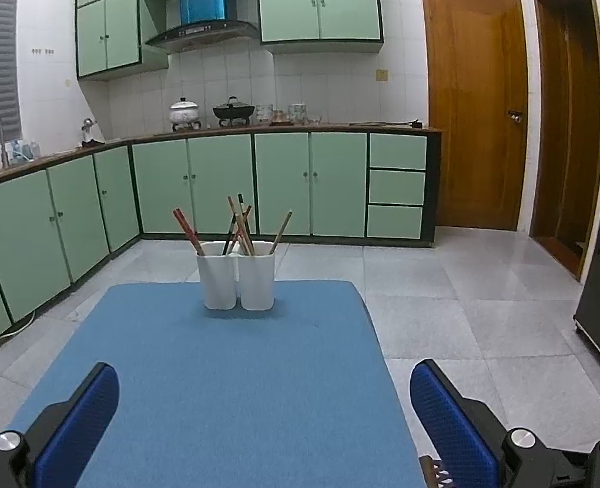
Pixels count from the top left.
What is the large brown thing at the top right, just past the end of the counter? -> It is a closed wooden door with a dark handle.
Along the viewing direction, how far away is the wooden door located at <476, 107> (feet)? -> Roughly 8.3 ft
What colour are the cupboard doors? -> Pale green.
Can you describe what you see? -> I see a kitchen with fitted cupboards along the walls, pots on the counter, a tiled floor, and a blue-topped table holding two white cups of thin sticks, with my gripper at the bottom edges.
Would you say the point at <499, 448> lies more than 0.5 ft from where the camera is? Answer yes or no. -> No
